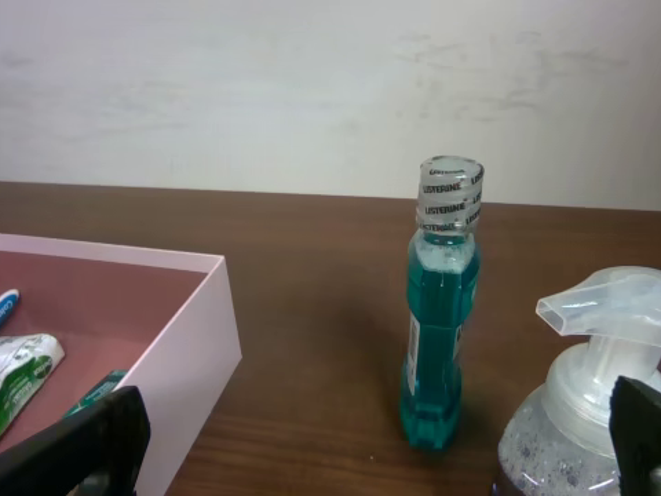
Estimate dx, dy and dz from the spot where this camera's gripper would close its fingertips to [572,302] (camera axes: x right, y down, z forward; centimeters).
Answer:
(6.9, -1.8, 3.9)

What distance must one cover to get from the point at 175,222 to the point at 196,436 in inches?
13.34

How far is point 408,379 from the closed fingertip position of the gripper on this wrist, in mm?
180

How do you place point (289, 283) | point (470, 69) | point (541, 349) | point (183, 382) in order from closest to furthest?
point (183, 382), point (541, 349), point (289, 283), point (470, 69)

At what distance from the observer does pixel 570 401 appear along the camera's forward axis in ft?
0.495

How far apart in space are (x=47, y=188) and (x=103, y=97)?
17.5 centimetres

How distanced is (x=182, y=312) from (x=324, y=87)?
389 mm

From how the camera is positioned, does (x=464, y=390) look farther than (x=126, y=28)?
No

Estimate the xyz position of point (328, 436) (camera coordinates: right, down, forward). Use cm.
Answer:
(-0.1, 12.2, 29.0)

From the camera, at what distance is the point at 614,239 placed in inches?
19.81

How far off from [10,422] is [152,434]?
0.282 metres

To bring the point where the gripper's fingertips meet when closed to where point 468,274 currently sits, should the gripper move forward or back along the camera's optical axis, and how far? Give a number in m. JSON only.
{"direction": "forward", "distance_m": 0.121}

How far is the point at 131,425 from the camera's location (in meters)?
0.086

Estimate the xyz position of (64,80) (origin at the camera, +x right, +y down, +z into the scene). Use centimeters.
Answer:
(-35.5, -22.4, 61.7)

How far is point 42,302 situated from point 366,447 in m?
0.284

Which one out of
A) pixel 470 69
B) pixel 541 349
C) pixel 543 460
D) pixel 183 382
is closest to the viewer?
pixel 543 460

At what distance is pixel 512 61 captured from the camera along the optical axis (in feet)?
1.650

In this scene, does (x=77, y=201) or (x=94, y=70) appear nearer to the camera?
(x=94, y=70)

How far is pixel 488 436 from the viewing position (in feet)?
0.931

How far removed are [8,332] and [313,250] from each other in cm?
27.9

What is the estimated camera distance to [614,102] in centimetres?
50.4

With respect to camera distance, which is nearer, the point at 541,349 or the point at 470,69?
the point at 541,349

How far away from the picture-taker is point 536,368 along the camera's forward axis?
333 millimetres

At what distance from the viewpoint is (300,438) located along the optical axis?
28.9 cm

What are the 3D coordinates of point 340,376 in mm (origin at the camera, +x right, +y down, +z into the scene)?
(8, 96, 335)

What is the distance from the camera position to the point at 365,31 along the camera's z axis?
51.7cm

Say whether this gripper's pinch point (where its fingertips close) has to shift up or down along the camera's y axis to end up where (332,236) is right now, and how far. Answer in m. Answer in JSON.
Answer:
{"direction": "up", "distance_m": 0.048}
